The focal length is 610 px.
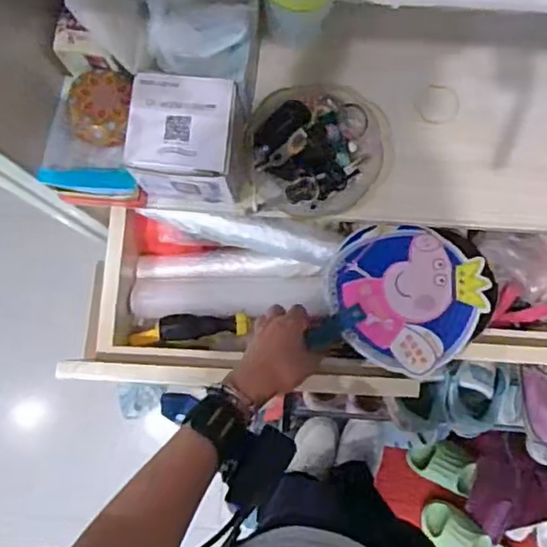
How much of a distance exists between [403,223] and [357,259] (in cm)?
7.0

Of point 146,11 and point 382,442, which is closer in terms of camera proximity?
point 146,11

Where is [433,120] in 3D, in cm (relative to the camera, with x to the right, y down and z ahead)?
(18.2, -17.4, 67.8)

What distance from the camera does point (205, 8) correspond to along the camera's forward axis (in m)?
0.537

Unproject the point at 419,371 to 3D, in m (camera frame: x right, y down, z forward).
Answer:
(0.154, 0.102, 0.641)

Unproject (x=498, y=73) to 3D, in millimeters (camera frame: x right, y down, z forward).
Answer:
(249, -221, 656)

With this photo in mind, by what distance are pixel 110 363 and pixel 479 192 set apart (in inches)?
18.33

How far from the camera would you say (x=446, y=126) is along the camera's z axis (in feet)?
2.221

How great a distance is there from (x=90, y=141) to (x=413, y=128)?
0.351 m

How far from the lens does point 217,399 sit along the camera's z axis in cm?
49.9

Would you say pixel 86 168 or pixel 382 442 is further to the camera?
pixel 382 442

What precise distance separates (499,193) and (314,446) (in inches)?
31.64

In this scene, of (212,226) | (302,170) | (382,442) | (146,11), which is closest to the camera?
(146,11)

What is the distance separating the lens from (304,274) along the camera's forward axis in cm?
76.2

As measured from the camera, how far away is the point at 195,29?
1.822 feet

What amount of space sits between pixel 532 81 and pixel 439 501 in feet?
4.013

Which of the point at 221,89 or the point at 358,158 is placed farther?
the point at 358,158

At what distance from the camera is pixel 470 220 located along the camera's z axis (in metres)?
0.696

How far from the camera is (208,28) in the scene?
21.52 inches

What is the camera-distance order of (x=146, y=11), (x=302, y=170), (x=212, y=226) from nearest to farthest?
(x=146, y=11) < (x=302, y=170) < (x=212, y=226)

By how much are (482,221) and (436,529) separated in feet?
3.735

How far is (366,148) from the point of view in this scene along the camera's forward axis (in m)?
0.651

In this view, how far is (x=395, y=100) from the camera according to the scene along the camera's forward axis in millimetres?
678
